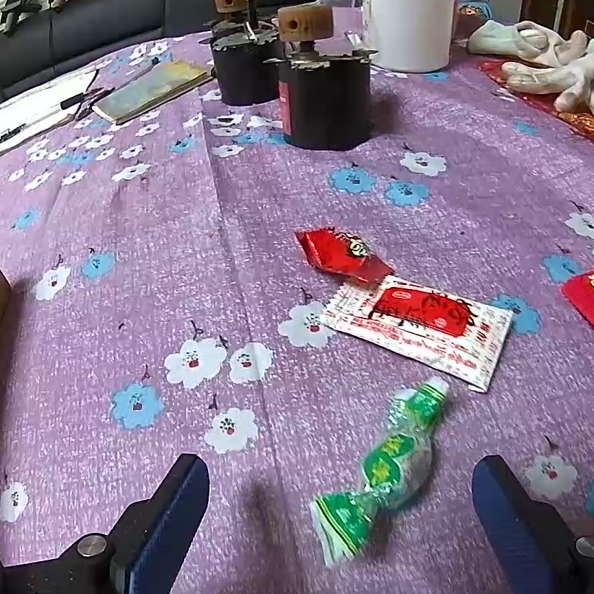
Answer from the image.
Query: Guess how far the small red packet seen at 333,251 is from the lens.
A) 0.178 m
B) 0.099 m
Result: A
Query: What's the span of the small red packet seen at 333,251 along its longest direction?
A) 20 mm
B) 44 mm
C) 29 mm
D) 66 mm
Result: B
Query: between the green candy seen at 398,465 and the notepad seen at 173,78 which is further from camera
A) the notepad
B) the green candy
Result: A
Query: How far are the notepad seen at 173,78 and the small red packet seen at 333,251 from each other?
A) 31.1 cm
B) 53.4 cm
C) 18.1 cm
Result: A
